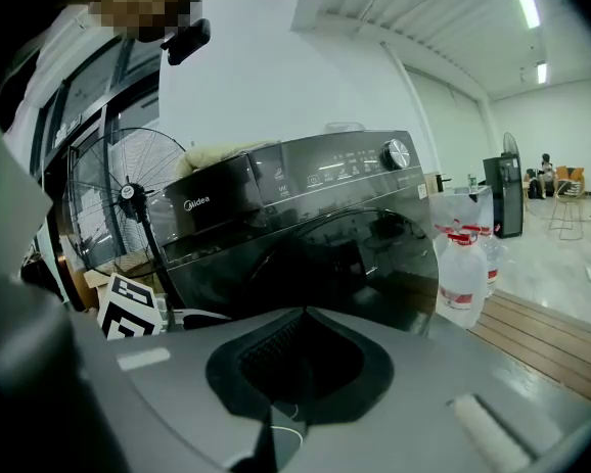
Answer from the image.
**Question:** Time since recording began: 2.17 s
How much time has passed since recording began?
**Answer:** 2.17 s

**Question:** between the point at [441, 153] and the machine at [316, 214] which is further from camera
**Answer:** The point at [441, 153]

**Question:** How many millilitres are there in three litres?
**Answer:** There are 3,000 millilitres in three litres.

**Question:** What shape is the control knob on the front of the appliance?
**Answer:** Round

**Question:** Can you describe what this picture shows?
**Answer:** A wide-angle view past a dark gripper shows a front-loading appliance in a bright white room, with a large fan on the left and plastic bottles on the right.

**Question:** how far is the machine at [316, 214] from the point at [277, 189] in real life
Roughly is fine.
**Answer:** 73 millimeters

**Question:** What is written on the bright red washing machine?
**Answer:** The washing machine is black or dark grey, not bright red, and it says Midea.

